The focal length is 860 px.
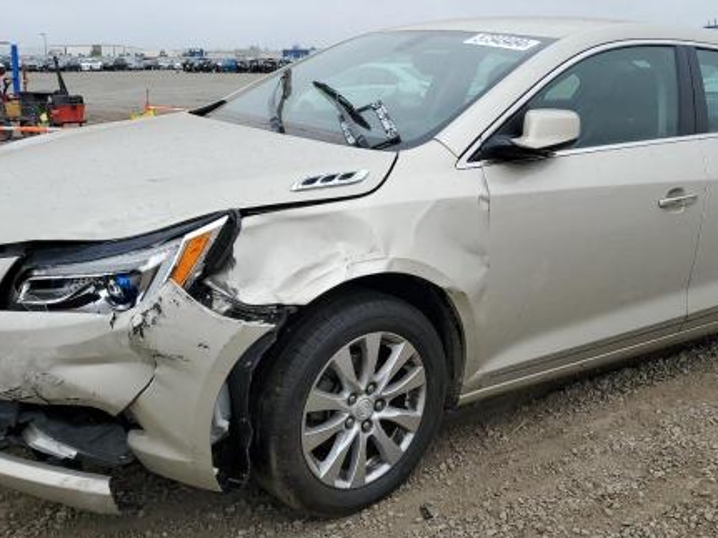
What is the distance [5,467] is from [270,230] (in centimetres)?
102

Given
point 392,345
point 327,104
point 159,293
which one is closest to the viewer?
point 159,293

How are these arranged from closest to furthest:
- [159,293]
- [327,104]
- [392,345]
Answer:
1. [159,293]
2. [392,345]
3. [327,104]

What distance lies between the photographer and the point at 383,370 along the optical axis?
283 cm

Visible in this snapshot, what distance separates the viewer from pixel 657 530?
2879 millimetres

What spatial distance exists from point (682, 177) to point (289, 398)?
200 cm

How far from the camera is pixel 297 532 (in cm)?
286

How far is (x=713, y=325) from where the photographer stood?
158 inches

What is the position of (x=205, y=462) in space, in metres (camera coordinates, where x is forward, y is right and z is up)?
(2.52, -0.45, -0.57)

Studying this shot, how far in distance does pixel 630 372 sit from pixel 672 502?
122cm

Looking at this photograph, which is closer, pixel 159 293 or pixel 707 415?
pixel 159 293

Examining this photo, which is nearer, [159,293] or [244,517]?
[159,293]

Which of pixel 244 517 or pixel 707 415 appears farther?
pixel 707 415

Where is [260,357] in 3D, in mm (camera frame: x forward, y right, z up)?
(2536, -289, -261)

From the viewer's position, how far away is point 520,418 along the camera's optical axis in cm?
370

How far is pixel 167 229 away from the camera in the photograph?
2458mm

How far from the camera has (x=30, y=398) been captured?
246 cm

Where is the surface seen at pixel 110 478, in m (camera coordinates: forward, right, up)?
(2.48, -0.71, -0.60)

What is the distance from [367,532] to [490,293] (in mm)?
927

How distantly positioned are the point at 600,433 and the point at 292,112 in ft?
6.11

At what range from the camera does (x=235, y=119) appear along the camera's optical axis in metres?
3.76

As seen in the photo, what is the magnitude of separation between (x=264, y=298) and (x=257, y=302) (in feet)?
0.08

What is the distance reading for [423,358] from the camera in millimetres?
2923
